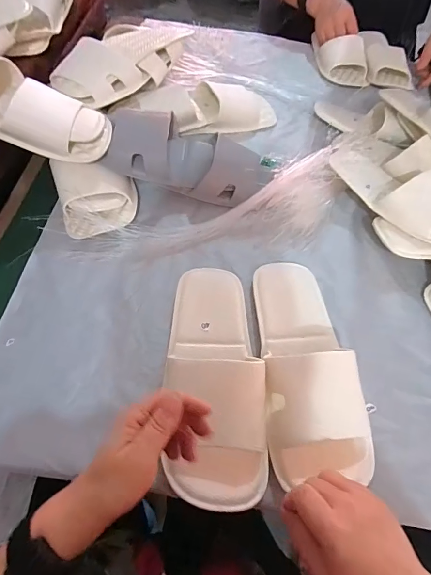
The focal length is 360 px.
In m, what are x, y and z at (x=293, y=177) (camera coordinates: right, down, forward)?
(0.120, -0.168, 0.551)

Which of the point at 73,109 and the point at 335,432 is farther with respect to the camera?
the point at 73,109

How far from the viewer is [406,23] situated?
997 millimetres

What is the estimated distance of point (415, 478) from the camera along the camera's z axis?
391 millimetres

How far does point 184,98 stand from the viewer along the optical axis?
604 mm

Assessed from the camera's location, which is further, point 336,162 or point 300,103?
point 300,103

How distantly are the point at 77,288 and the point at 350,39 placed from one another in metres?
0.781

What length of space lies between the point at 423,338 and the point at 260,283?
22.9cm

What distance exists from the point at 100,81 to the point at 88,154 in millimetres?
149

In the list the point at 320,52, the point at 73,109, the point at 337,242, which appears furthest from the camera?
the point at 320,52

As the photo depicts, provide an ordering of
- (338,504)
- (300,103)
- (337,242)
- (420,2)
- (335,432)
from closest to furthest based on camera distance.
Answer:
(338,504)
(335,432)
(337,242)
(300,103)
(420,2)

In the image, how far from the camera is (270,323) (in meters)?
0.454

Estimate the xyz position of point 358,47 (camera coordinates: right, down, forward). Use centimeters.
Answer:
(31.1, -52.0, 77.9)

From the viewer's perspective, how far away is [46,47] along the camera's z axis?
1.853ft

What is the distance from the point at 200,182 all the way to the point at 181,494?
41.4 cm

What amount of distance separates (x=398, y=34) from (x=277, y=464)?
46.85 inches

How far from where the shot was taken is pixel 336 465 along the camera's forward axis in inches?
14.47

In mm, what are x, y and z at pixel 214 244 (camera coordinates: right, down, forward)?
(-2, -63, 527)

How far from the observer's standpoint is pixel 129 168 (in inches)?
20.56

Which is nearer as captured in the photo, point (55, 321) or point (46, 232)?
point (55, 321)

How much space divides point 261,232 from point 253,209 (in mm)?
39

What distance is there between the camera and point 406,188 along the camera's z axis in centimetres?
51.9

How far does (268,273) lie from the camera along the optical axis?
1.621ft
